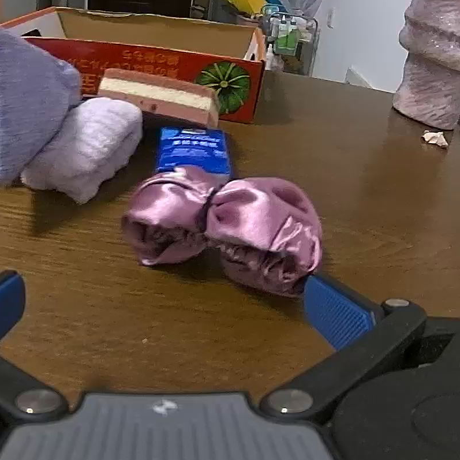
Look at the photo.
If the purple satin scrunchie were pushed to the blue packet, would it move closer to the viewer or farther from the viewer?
farther
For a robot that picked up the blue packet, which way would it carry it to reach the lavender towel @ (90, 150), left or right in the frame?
left
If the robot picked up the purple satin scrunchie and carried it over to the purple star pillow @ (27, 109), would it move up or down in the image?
up
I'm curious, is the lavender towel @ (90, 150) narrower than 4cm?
no
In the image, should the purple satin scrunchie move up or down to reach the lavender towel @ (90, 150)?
up
